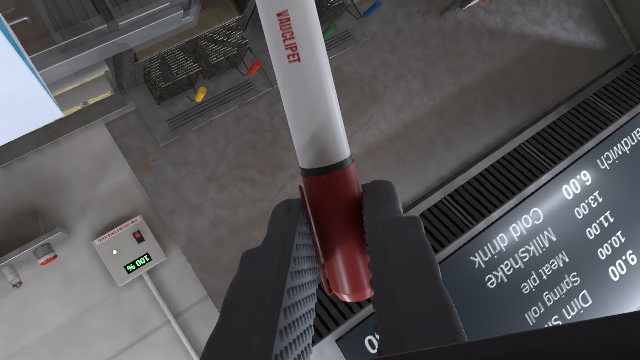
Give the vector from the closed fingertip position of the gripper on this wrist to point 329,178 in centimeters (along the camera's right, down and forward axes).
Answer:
(-0.4, -1.5, -2.2)

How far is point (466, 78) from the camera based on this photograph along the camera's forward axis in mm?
2634

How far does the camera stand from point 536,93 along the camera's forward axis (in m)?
2.762

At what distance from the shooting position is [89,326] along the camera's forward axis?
1.951 metres

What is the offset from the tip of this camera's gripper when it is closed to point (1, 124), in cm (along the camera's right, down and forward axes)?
(-21.7, -5.1, 16.0)

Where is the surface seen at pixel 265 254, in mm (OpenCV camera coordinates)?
(-15, 20, 141)

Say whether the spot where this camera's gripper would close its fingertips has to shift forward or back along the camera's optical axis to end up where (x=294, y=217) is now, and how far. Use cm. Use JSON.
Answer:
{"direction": "back", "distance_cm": 2.0}

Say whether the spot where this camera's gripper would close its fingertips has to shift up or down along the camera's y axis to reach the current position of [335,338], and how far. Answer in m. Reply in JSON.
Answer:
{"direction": "down", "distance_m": 0.399}

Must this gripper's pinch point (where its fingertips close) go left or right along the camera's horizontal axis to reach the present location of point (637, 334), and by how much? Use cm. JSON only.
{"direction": "right", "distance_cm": 3.3}

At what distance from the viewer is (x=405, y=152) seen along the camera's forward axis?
97.10 inches

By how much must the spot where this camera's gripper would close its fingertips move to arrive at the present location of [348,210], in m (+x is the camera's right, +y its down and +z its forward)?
(0.002, -0.005, -0.018)

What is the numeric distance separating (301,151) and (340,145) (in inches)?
0.48

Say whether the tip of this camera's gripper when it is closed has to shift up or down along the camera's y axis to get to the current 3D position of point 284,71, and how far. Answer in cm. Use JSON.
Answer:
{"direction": "up", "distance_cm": 4.7}

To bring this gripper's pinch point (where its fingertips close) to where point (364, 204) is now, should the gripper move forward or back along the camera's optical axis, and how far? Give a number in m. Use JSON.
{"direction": "back", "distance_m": 0.024}

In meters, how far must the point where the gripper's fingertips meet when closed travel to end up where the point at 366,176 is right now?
2.210

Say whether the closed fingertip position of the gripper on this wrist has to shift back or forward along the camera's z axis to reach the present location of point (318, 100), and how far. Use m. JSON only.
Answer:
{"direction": "back", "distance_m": 0.028}

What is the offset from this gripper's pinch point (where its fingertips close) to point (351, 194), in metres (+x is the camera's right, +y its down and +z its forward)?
(0.003, -0.010, -0.018)

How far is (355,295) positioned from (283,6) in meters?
0.095

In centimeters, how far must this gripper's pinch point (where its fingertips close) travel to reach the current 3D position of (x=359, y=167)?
220.4

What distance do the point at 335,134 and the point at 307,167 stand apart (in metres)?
0.014
